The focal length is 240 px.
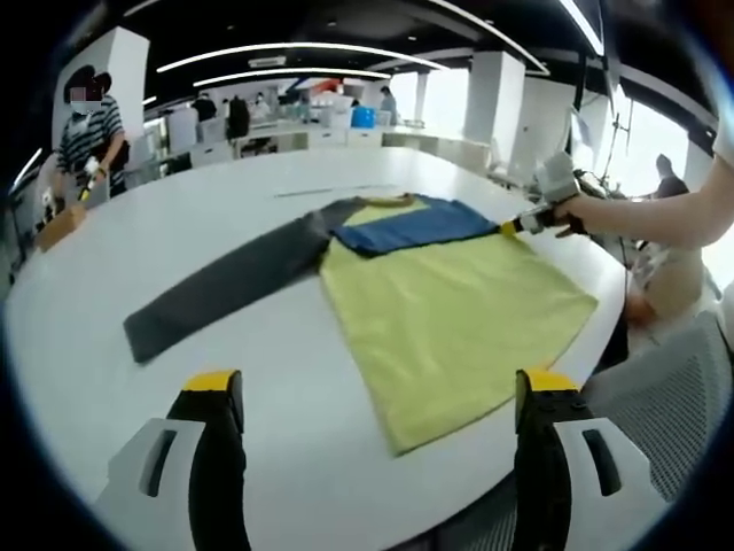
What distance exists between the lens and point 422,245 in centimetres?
34.1

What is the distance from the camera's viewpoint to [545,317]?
0.833 ft

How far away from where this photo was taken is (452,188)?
2.064 ft

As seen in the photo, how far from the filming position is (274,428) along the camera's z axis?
145 mm

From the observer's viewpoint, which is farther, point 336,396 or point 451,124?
point 451,124

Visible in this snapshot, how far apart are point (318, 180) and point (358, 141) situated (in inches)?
78.76

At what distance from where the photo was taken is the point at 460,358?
0.687 ft

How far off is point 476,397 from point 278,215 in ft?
1.343

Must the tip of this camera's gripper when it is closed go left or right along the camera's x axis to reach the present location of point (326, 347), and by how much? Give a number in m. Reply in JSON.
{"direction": "left", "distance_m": 0.045}

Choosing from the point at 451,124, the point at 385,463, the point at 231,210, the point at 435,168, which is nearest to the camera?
the point at 385,463

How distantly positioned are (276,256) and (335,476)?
0.250 m

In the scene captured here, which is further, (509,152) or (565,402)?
(509,152)

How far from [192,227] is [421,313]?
0.429 m

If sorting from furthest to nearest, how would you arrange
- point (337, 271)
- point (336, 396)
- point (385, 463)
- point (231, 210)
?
point (231, 210) → point (337, 271) → point (336, 396) → point (385, 463)

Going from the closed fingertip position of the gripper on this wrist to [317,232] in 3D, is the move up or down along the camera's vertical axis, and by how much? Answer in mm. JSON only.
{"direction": "up", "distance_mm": 104}

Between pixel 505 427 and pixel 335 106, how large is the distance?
263.2 cm

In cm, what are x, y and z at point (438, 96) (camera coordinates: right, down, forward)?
(139.7, -398.7, 439.3)

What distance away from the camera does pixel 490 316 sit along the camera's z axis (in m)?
0.256

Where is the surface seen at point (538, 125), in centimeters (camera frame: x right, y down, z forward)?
(285.0, -258.2, 302.2)

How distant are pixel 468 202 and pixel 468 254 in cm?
26.2

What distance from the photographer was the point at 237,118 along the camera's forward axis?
1.604 m

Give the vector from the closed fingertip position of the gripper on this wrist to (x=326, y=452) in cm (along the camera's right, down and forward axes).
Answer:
(-3.4, 7.9, 1.1)

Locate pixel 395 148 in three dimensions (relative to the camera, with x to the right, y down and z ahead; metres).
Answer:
(0.086, -0.605, 1.091)

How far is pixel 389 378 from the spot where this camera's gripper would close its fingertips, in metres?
0.078

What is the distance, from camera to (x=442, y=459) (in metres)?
0.134

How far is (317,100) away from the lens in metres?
4.623

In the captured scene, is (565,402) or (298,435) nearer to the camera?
(565,402)
